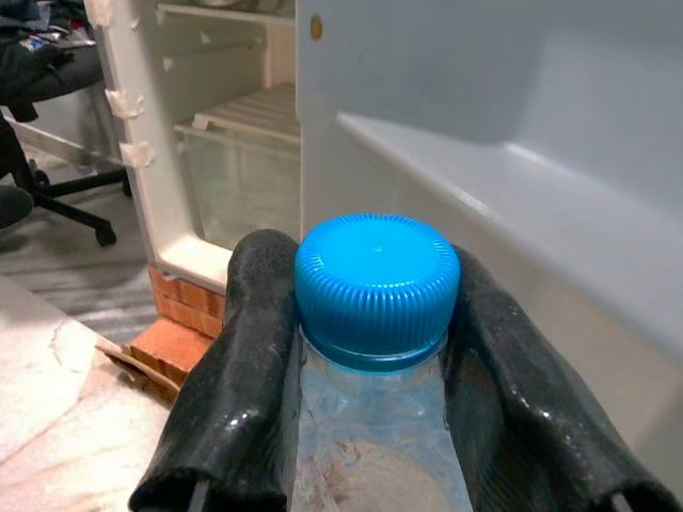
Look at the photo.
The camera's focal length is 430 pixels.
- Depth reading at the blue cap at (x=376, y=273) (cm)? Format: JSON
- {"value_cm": 6.9}
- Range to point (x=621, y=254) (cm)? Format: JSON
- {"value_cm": 16.8}
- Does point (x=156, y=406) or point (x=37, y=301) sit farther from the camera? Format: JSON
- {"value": "point (x=37, y=301)"}
